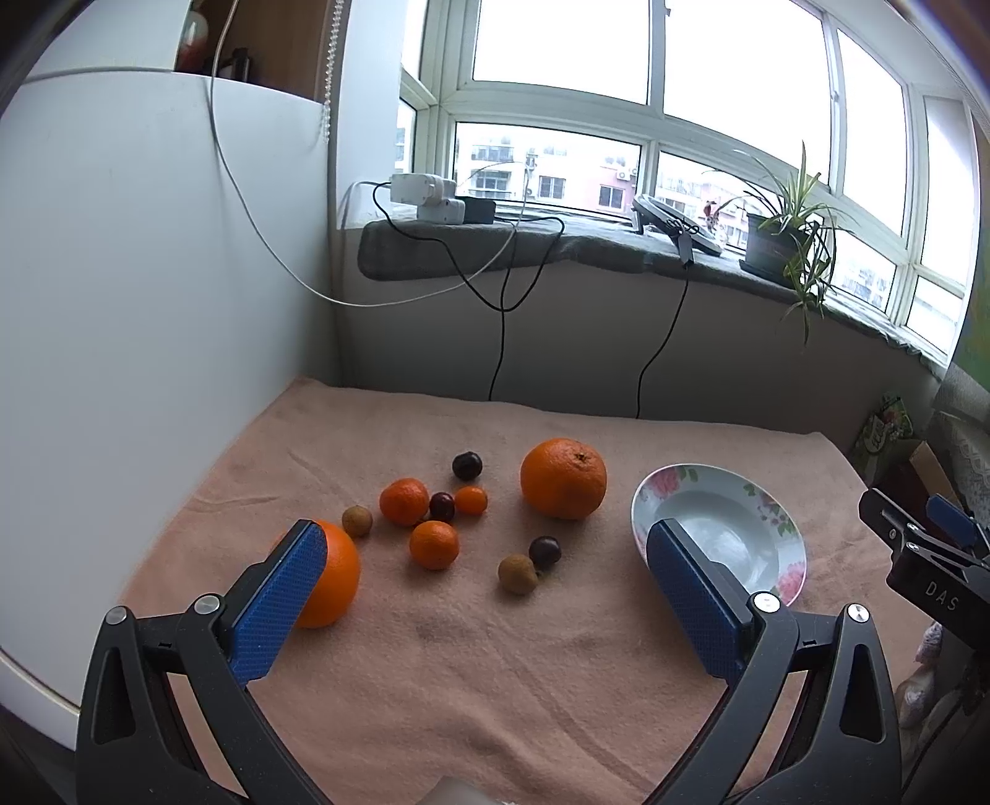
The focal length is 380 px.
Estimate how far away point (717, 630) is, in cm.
6.2
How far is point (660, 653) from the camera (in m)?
0.206
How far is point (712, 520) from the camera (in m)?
0.310
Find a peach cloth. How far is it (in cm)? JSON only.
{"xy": [575, 691], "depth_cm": 18.7}
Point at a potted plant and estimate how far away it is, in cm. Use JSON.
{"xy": [792, 241], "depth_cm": 42.8}
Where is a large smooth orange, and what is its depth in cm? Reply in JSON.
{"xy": [562, 476], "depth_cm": 29.5}
